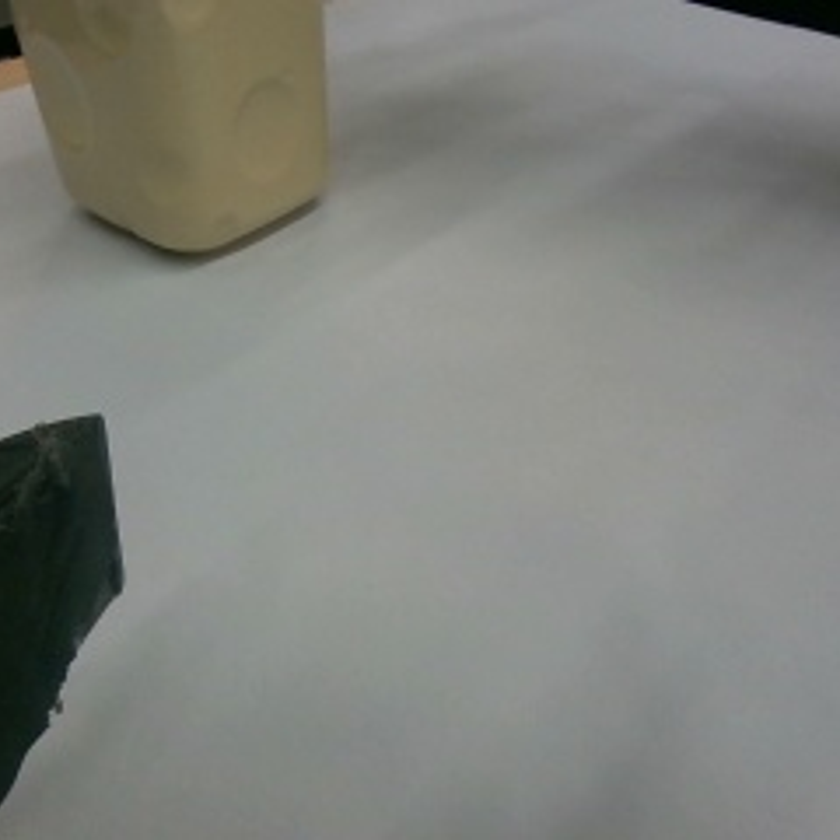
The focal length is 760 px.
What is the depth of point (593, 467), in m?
0.21
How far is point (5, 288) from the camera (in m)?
0.26
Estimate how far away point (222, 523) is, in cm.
18.8
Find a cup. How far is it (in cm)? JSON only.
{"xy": [176, 113], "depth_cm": 23.3}
